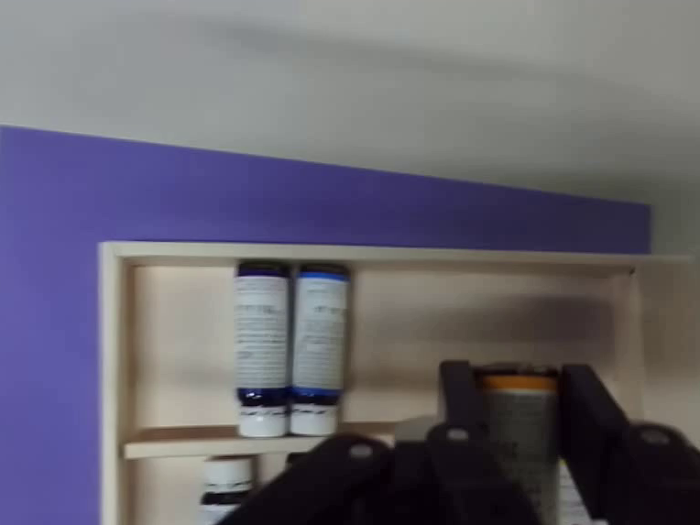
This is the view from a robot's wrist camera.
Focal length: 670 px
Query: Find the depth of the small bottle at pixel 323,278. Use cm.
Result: 30.9cm
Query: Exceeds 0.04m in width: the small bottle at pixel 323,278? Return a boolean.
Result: false
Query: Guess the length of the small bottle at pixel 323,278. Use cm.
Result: 7.9cm
